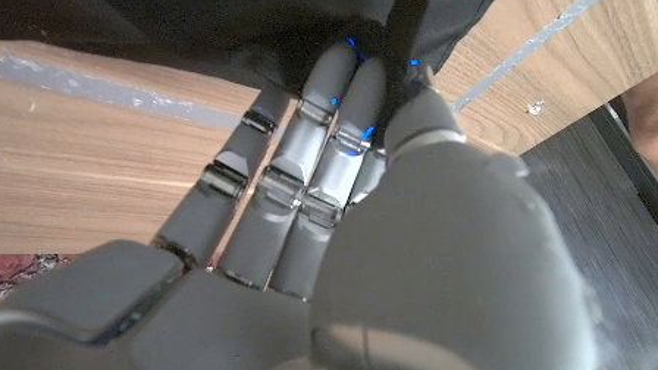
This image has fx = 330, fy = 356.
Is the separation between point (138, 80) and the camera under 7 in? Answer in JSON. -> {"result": false}
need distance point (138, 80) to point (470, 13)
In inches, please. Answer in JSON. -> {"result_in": 8.6}
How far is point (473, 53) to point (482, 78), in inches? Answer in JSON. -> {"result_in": 1.5}
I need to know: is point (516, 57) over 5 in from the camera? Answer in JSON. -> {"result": true}
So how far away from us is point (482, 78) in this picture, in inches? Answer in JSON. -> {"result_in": 12.7}
